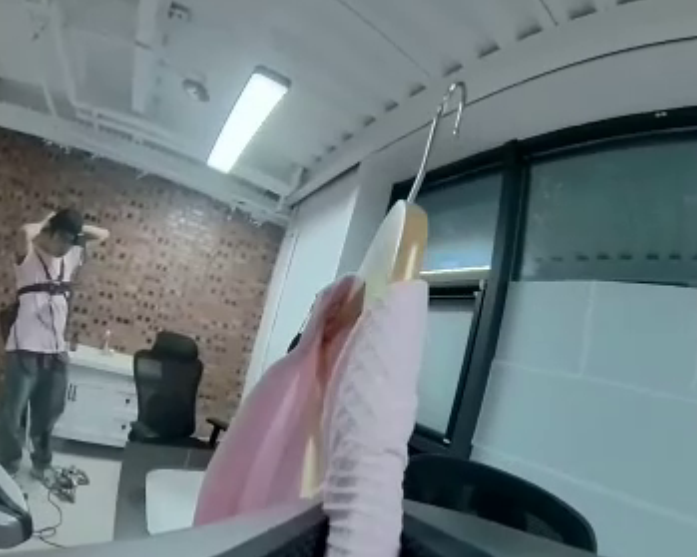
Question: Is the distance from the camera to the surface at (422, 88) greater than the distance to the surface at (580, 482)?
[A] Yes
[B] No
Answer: [A] Yes

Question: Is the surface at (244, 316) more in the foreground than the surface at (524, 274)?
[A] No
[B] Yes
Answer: [A] No

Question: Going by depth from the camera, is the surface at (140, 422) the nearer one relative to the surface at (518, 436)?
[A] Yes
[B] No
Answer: [B] No

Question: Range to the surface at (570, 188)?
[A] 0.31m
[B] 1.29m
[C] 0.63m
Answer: [B] 1.29m

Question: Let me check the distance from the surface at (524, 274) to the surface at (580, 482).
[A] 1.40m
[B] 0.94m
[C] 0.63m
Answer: [B] 0.94m

